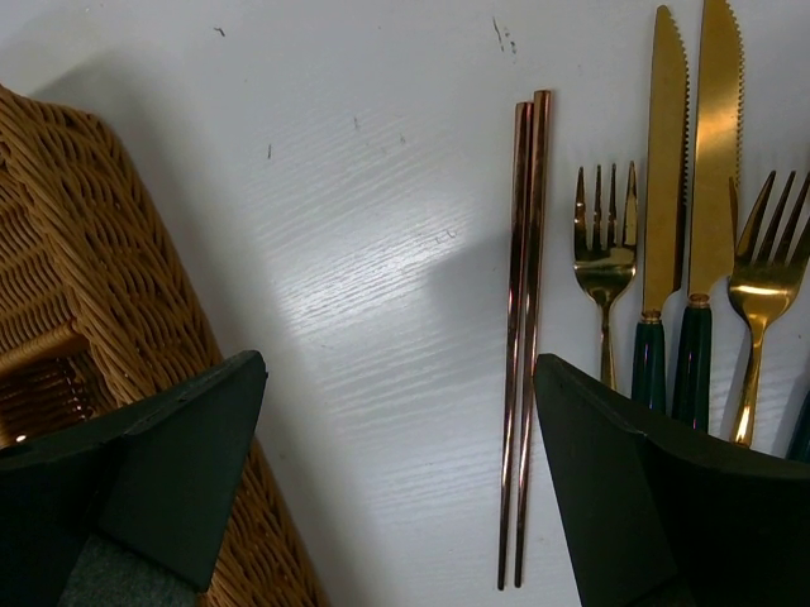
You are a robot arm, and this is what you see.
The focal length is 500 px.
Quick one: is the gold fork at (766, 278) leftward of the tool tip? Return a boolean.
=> false
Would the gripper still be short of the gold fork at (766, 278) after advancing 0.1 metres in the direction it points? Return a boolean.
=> false
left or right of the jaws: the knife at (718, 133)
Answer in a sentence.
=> Relative to the end effector, the knife at (718, 133) falls on the right.
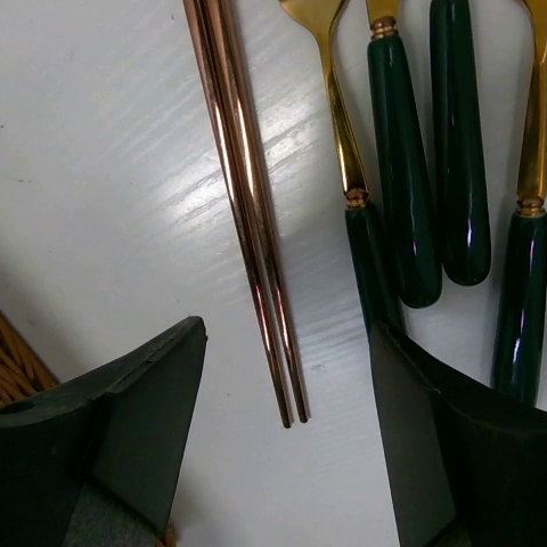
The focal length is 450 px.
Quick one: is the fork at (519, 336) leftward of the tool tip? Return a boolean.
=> false
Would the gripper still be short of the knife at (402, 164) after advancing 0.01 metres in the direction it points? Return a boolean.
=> true
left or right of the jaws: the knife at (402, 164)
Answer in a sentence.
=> Relative to the end effector, the knife at (402, 164) falls on the right.
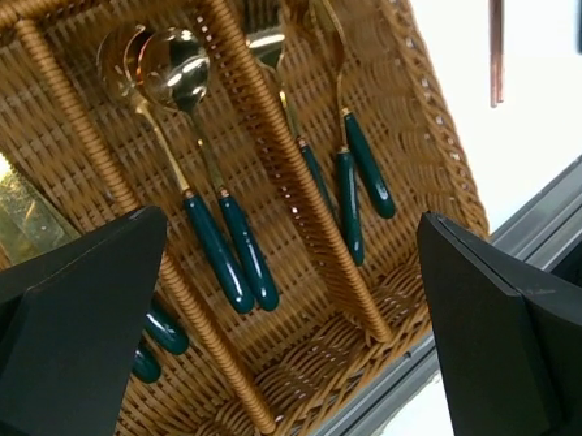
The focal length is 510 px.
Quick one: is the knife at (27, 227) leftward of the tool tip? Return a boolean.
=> true
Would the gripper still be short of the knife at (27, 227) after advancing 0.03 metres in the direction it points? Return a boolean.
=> true
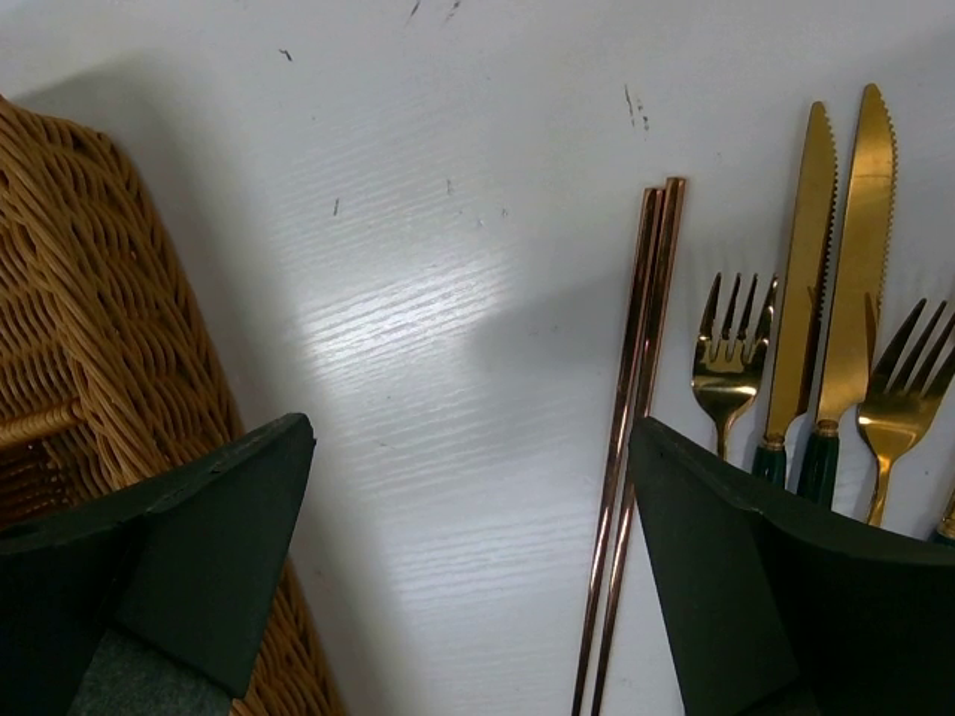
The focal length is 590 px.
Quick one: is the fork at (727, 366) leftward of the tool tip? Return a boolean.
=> false
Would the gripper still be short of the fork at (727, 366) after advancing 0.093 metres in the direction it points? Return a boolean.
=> false
